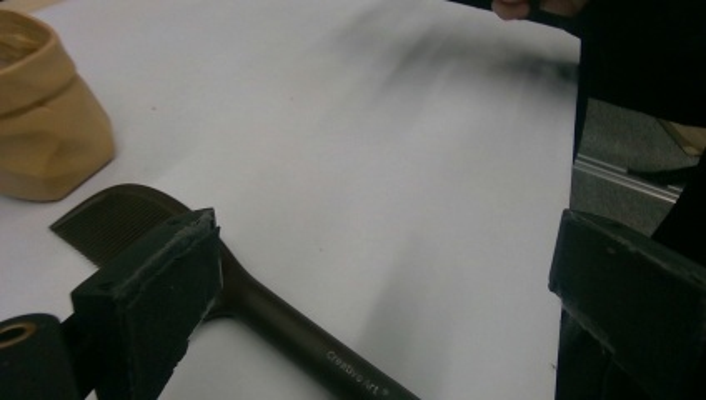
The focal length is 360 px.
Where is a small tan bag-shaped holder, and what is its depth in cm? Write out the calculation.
Pixel: (57, 147)
Opposite edges: (57, 35), (57, 199)
Apparent span = 199 − 35 = 164 px
Actual span ≈ 8.7 cm
Distance from the camera = focal length × actual span ÷ apparent span = 360 × 8.7 ÷ 164 = 19.1 cm
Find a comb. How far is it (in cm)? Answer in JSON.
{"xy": [109, 220], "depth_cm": 19.6}
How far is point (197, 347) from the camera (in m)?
0.16
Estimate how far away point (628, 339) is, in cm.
7.1
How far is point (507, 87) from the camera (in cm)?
32.9
